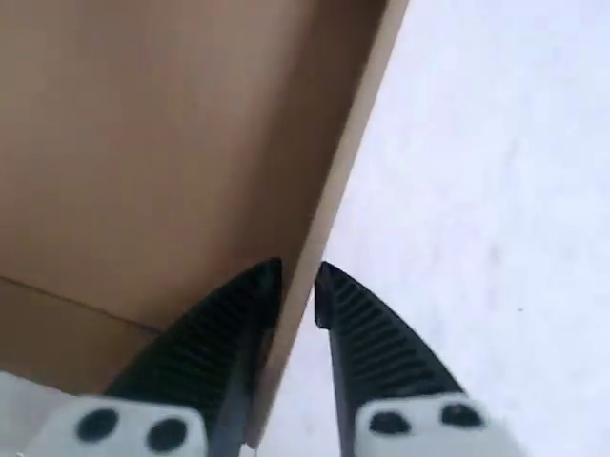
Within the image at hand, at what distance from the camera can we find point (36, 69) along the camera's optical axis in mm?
152

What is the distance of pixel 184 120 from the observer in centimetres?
15.3

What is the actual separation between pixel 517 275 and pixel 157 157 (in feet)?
0.446

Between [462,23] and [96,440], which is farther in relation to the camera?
[462,23]

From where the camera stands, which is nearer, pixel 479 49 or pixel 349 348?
pixel 349 348

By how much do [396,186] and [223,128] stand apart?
67 mm

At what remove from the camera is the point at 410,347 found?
3.86 inches

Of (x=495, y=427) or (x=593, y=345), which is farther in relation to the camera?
(x=593, y=345)

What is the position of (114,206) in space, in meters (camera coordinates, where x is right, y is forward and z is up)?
(-0.072, 0.156, 0.008)

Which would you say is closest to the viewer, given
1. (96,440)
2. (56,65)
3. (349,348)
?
(96,440)

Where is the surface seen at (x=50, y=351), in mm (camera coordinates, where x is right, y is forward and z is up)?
(-83, 136, -39)

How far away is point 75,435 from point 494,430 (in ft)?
0.230

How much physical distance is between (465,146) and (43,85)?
0.153m

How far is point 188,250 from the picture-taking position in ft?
0.516

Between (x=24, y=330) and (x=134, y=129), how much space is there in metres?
0.076

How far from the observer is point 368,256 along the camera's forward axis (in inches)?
6.25

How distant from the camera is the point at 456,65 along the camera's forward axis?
0.526ft

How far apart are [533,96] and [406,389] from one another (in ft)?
0.412

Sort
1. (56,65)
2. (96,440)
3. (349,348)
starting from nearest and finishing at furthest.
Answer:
(96,440)
(349,348)
(56,65)

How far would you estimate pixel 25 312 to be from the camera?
147mm

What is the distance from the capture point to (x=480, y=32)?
161mm

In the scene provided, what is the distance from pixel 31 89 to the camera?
152 millimetres

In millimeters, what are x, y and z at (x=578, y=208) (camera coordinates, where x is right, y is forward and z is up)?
(95, 156, 8)
